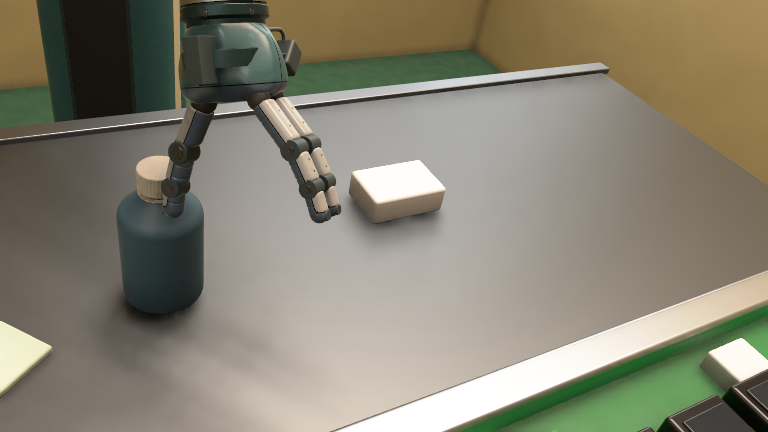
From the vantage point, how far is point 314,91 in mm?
2557

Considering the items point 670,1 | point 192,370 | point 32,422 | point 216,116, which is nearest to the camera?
point 32,422

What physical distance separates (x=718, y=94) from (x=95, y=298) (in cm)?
204.1

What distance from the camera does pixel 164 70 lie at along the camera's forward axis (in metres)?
1.076

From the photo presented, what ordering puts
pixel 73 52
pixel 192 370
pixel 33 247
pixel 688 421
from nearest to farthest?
pixel 688 421 → pixel 192 370 → pixel 33 247 → pixel 73 52

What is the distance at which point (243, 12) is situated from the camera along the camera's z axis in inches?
17.56

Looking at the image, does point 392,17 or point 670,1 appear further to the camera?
point 392,17

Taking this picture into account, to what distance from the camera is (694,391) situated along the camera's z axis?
1.342ft

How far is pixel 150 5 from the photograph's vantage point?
1002 mm

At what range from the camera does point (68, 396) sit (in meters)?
0.508

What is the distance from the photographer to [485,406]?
0.352 metres

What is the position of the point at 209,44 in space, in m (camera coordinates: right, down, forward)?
(-0.113, -0.111, 0.440)

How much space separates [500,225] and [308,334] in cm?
27.7

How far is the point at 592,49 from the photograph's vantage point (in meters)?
2.509

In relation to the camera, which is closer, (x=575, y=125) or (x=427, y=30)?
(x=575, y=125)

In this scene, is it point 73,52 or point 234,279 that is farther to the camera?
point 73,52

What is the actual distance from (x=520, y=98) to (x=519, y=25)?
192.9 cm

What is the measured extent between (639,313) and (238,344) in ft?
1.303

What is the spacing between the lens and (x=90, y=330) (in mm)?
559

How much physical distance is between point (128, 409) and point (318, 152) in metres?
0.240

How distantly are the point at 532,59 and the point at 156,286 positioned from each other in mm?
2470

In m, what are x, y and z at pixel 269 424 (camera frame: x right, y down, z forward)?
(-0.087, 0.158, 0.518)

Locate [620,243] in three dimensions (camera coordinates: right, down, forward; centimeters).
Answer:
(26.9, 3.1, 77.7)
